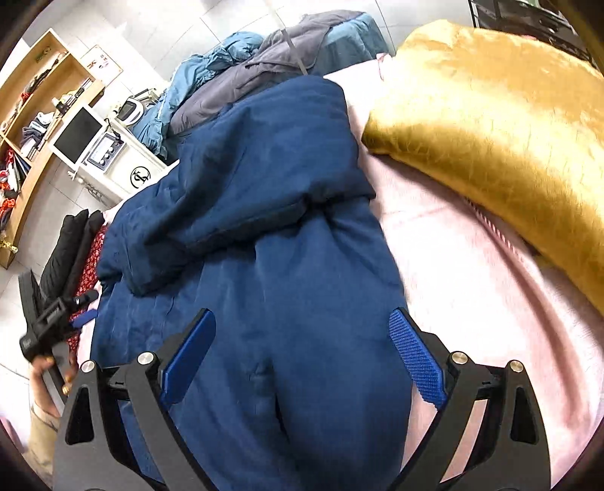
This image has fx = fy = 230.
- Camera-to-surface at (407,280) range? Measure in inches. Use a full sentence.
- The image puts the surface at (407,280) at a depth of 6 inches.
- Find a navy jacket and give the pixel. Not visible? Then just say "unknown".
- (295,246)
